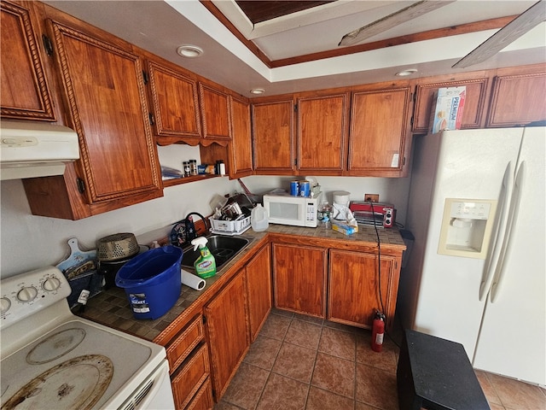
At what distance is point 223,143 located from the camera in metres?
1.76

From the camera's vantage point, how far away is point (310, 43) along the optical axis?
4.54 feet

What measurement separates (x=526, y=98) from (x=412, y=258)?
4.28ft

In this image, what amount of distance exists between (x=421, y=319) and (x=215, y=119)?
212cm

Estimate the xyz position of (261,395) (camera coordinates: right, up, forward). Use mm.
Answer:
(-79, -1314, 1483)

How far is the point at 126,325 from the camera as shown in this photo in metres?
0.98

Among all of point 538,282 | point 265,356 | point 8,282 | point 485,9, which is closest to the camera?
point 8,282

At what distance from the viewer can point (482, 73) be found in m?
1.47

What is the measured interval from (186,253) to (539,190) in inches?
88.4

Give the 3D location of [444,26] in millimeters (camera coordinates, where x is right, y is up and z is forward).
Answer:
(990, 1029, 1239)

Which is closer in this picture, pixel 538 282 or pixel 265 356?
pixel 538 282

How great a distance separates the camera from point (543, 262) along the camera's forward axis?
128 centimetres

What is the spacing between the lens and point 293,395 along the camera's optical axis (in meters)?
1.48

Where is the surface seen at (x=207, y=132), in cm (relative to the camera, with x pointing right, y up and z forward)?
(-47, 52, 155)

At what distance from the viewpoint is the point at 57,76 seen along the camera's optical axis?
0.81 m

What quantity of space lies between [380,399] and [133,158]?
2.12 m

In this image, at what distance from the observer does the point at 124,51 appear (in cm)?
102

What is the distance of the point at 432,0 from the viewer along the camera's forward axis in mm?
723

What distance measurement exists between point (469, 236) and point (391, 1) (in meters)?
1.46

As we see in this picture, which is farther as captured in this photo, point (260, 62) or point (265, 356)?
point (265, 356)

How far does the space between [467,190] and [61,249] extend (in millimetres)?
2336

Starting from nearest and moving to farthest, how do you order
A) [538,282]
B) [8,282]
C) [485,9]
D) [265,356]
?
[8,282]
[485,9]
[538,282]
[265,356]
